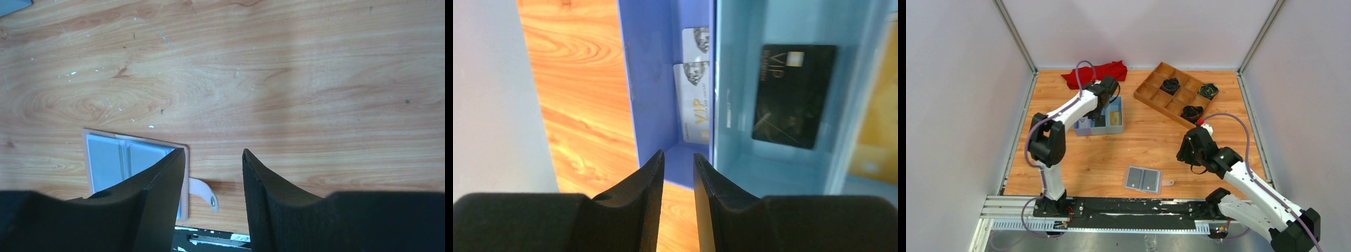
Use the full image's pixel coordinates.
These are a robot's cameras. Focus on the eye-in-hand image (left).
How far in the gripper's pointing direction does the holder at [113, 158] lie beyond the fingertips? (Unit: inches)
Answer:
2.9 in
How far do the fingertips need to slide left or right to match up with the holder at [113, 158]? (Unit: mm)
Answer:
133 mm to the left
